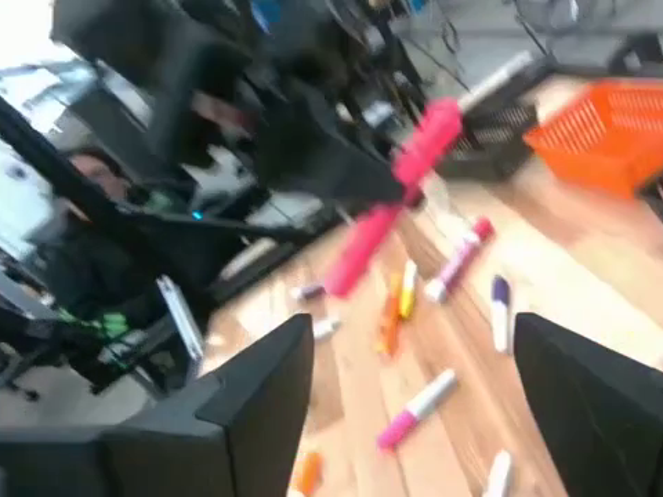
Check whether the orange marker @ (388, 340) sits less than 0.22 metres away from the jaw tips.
no
